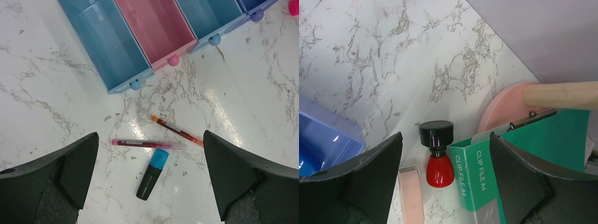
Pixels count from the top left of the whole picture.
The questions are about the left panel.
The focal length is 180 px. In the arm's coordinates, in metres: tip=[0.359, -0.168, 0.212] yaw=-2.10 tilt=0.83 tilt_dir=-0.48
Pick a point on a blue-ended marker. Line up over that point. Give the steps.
Blue-ended marker: pixel (152, 175)
Going straight down, the gripper lands at: (157, 117)
Error right in the image ≈ -0.010 m
Error up in the image ≈ -0.109 m
Image right, in the arm's axes = (cos(yaw), sin(yaw)) = (cos(-2.10), sin(-2.10)) = (-0.505, -0.863)
Image up, in the arm's axes = (-sin(yaw), cos(yaw)) = (0.863, -0.505)
Move = error right * image right + error up * image up = -0.010 * (-0.505, -0.863) + (-0.109) * (0.863, -0.505) = (-0.089, 0.064) m
New position = tip + move = (0.359, -0.168) + (-0.089, 0.064) = (0.270, -0.104) m
Length of the move = sqrt((-0.089)^2 + 0.064^2) = 0.110 m
Lined up to begin with (within 0.02 m)? 0.110 >= 0.02, so no
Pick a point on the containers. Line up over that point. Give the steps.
Containers: pixel (154, 28)
Going straight down, the gripper lands at: (157, 117)
Error right in the image ≈ -0.005 m
Error up in the image ≈ 0.161 m
Image right, in the arm's axes = (cos(yaw), sin(yaw)) = (cos(-2.10), sin(-2.10)) = (-0.505, -0.863)
Image up, in the arm's axes = (-sin(yaw), cos(yaw)) = (0.863, -0.505)
Move = error right * image right + error up * image up = -0.005 * (-0.505, -0.863) + 0.161 * (0.863, -0.505) = (0.141, -0.077) m
New position = tip + move = (0.359, -0.168) + (0.141, -0.077) = (0.500, -0.245) m
Length of the move = sqrt(0.141^2 + (-0.077)^2) = 0.161 m
Lined up to begin with (within 0.02 m)? 0.161 >= 0.02, so no
